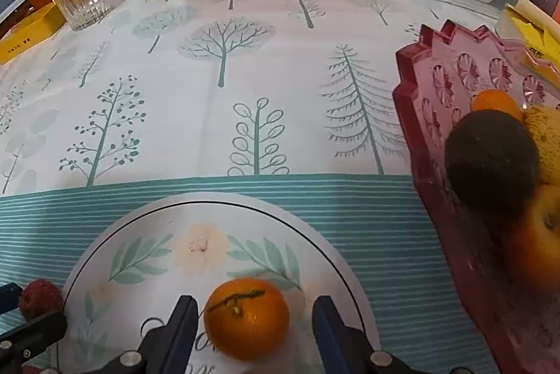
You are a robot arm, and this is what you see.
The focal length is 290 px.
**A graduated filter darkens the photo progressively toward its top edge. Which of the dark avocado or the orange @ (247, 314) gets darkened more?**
The dark avocado

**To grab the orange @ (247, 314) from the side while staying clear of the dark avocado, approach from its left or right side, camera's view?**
Left

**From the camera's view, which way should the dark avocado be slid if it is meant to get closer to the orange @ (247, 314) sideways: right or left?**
Left

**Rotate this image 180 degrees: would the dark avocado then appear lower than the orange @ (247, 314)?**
Yes

